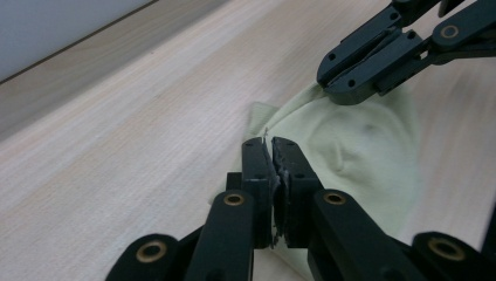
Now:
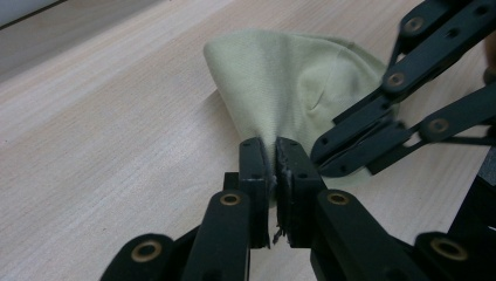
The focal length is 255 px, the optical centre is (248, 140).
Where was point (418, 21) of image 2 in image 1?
moved
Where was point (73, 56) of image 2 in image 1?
[47, 124]
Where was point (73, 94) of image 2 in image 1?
[47, 167]
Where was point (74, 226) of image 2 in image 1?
out of view
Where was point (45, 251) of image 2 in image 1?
out of view
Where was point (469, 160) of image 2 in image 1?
[478, 206]
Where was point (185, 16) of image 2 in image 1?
[168, 70]
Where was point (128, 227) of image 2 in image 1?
out of view
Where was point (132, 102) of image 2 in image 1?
[113, 171]
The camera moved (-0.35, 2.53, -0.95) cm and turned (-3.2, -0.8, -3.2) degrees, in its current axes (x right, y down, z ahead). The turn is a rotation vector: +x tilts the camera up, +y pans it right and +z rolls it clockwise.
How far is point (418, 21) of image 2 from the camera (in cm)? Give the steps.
In image 1: it moved, so can't triangulate
Estimated depth ≈ 9.9 cm
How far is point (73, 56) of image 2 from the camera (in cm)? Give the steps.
In image 1: (47, 124)
Lens distortion: small
Corrected for the turn = (47, 124) rotated by (3.2, 0.8, 3.2) degrees = (53, 99)
Parallax in y = 99 - 56 = 43 px
Pixels from centre = 99 - 140 = -41 px
Depth = (focal length × move down - pixels from centre × move ahead) / parallax = (255 × 2.53 - (-41) × (-0.95)) / 43 = (645.15 - 38.95) / 43 = 606.2 / 43 = 14.1 cm
